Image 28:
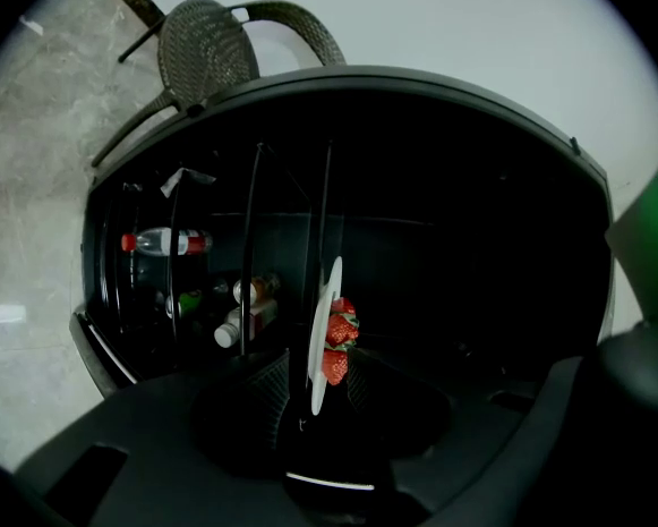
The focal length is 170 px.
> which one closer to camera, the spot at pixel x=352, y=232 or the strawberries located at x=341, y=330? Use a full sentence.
In this photo, of the spot at pixel x=352, y=232 and the strawberries located at x=341, y=330, the one closer to the camera is the strawberries located at x=341, y=330.
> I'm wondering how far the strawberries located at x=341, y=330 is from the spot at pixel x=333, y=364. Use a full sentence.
Measured point to point, the spot at pixel x=333, y=364 and the strawberries located at x=341, y=330 are 0.03 metres apart.
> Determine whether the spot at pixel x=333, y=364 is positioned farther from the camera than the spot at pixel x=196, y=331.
nope
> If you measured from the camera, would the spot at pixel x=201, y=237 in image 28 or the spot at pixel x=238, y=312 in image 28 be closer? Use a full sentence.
In the depth comparison of the spot at pixel x=201, y=237 in image 28 and the spot at pixel x=238, y=312 in image 28, the closer one is the spot at pixel x=238, y=312 in image 28.
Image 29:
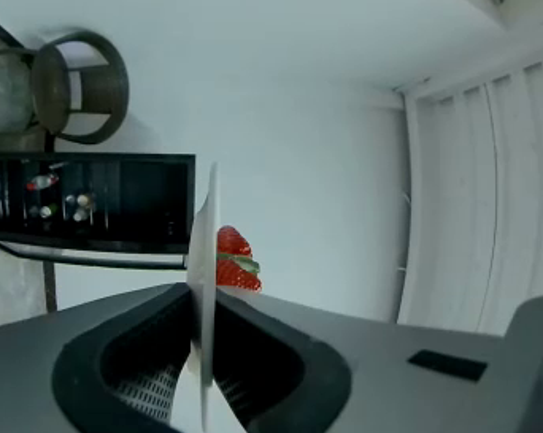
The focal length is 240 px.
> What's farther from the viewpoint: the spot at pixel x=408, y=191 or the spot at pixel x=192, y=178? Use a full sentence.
Comparing how far the spot at pixel x=408, y=191 and the spot at pixel x=192, y=178 are from the camera, the farther is the spot at pixel x=408, y=191.
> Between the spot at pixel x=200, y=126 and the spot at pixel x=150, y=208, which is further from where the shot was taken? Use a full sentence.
From the camera's viewpoint, the farther of the spot at pixel x=150, y=208 and the spot at pixel x=200, y=126 is the spot at pixel x=200, y=126.
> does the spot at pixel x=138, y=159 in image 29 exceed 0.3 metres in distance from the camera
yep
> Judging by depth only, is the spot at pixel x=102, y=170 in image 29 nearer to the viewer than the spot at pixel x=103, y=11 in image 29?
nope
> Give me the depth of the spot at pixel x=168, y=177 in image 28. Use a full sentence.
The distance from the camera to the spot at pixel x=168, y=177 in image 28 is 0.18 metres.
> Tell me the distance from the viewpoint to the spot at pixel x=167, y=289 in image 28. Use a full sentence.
Judging by eye, the spot at pixel x=167, y=289 in image 28 is 0.33 metres from the camera.
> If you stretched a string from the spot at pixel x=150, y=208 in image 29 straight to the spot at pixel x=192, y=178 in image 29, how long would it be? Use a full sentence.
The actual distance between the spot at pixel x=150, y=208 in image 29 and the spot at pixel x=192, y=178 in image 29 is close to 0.39 metres.
